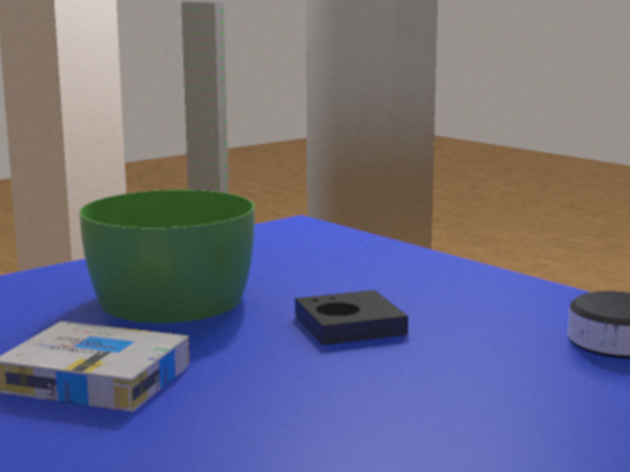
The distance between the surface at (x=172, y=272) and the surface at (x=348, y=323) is 165 mm.
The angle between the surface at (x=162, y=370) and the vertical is 0°.
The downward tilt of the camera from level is 14°.
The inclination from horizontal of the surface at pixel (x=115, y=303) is 73°.
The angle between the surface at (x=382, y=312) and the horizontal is 1°.
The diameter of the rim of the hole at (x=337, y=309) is 40 mm.
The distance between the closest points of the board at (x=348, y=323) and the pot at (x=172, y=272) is 57 mm.
